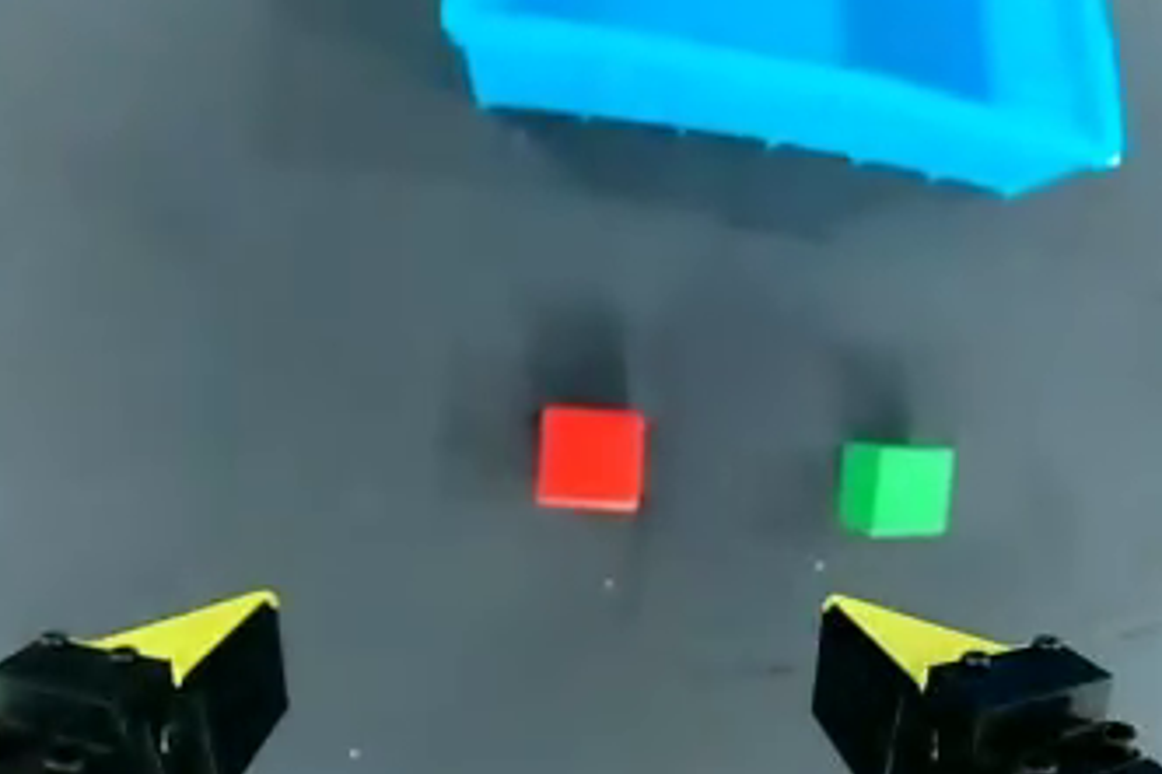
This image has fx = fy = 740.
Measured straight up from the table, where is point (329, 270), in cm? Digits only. 0.0
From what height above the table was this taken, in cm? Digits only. 24.9
